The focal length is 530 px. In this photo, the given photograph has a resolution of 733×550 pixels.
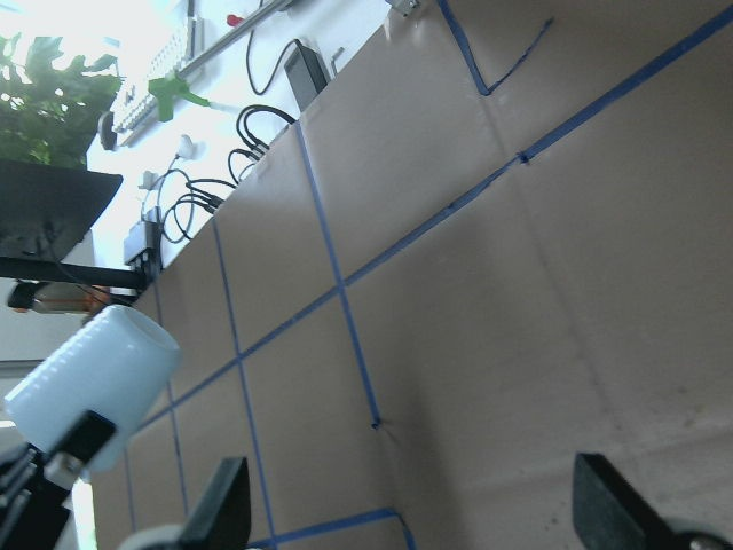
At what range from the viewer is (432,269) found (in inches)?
20.19

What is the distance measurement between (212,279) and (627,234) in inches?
24.49

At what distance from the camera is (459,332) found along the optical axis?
48.5 centimetres

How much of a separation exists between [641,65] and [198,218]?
0.828 m

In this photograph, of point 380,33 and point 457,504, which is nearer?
point 457,504

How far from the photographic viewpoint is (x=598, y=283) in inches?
15.60

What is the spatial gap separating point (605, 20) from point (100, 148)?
1.483m

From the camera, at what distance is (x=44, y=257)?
113.2 centimetres

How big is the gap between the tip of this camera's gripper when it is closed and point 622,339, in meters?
0.279

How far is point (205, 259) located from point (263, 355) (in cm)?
22.6

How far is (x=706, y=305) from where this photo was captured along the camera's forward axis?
1.131 ft

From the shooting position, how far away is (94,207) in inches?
40.31

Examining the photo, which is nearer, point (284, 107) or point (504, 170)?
point (504, 170)

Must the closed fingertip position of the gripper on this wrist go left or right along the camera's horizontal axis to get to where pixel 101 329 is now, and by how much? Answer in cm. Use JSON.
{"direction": "left", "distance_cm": 20.3}

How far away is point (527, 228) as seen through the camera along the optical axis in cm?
44.2

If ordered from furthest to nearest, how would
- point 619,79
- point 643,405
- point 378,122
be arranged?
point 378,122, point 619,79, point 643,405

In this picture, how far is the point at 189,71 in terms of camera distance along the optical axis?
94.0cm

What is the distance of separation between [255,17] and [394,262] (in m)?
0.505

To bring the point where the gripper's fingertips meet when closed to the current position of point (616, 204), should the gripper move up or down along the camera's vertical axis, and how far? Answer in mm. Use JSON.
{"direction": "up", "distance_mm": 109}

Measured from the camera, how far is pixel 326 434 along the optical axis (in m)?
0.610

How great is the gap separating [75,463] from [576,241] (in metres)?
0.386

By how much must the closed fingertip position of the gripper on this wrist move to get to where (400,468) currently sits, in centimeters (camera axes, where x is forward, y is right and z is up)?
(36.6, 1.9, -13.3)

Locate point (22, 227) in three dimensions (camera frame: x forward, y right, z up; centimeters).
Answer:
(101.4, -66.2, 9.1)

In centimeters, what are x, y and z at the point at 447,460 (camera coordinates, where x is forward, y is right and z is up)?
(48.6, 7.1, -16.9)

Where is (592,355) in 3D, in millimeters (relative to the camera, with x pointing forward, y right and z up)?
(396, 166, -60)

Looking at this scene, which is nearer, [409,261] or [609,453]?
[609,453]

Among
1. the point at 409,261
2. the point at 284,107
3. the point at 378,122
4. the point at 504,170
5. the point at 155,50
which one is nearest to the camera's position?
the point at 504,170
